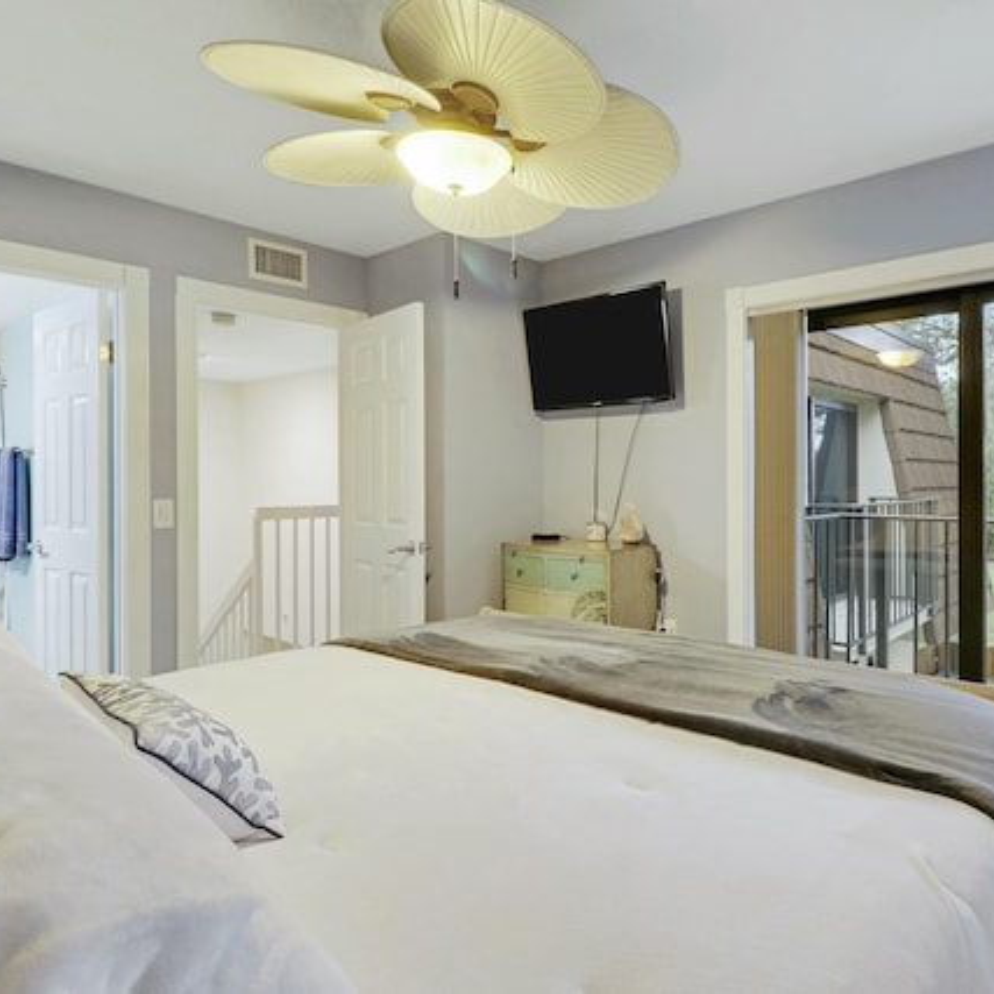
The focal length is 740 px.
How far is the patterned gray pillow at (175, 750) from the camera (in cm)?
97.5
